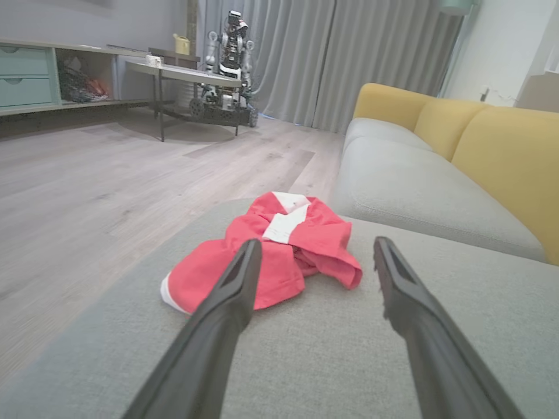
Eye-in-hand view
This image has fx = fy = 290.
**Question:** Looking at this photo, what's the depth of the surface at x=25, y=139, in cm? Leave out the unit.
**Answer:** 173.2

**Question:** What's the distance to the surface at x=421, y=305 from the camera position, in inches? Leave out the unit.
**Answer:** 2.7

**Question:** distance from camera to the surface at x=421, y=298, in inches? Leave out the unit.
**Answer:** 2.8

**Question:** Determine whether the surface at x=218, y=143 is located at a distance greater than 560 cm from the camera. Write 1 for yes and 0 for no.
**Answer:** 0

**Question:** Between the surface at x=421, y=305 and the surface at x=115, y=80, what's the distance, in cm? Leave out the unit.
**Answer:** 264.0

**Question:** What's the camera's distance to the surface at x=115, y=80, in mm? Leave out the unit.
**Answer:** 2213

